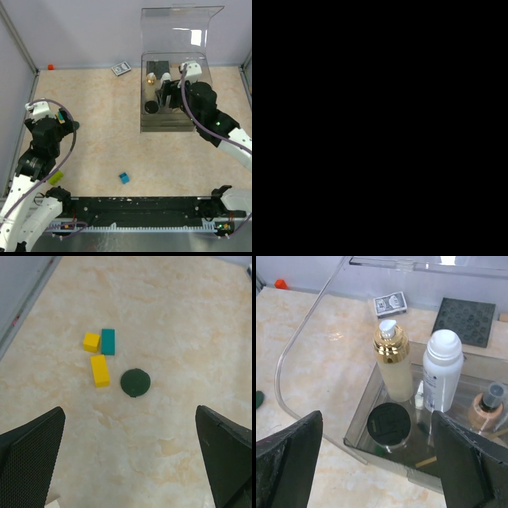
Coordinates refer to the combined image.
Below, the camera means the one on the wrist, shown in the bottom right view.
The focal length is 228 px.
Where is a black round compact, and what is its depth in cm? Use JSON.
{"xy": [388, 422], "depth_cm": 32.2}
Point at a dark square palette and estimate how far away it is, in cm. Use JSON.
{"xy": [465, 315], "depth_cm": 55.3}
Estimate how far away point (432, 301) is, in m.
0.609
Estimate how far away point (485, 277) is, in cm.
50.6
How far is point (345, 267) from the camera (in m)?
0.628
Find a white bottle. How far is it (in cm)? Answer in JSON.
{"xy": [442, 377], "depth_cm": 24.8}
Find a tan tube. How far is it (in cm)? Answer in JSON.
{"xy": [485, 408], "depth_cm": 27.8}
